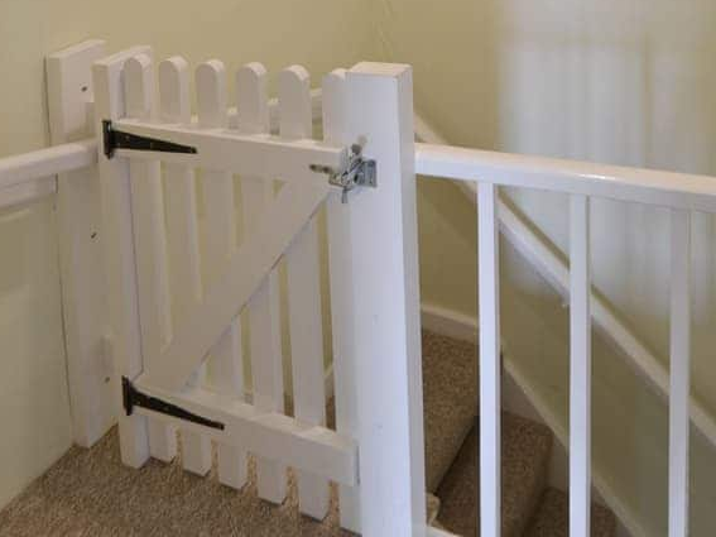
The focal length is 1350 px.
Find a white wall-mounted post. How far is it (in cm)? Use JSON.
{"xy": [119, 252], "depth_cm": 300.5}
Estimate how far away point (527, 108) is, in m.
3.84
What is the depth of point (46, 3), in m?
2.90
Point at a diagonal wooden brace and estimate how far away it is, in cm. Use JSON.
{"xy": [234, 287], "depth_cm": 289.7}
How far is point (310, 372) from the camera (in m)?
2.87
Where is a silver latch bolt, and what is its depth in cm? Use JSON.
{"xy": [351, 173], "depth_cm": 260.7}
